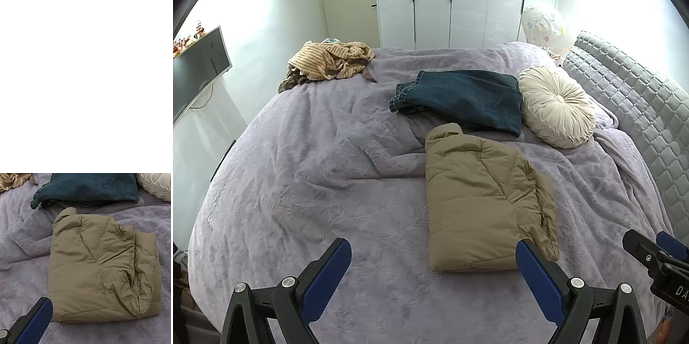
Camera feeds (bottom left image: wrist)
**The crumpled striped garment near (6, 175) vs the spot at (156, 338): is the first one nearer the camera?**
no

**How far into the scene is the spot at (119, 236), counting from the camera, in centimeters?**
41.1 cm

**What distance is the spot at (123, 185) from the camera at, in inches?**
22.4 in

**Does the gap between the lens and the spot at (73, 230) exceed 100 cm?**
no

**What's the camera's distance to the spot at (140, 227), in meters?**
0.517 m

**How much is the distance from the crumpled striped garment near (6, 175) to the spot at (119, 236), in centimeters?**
112.0 cm

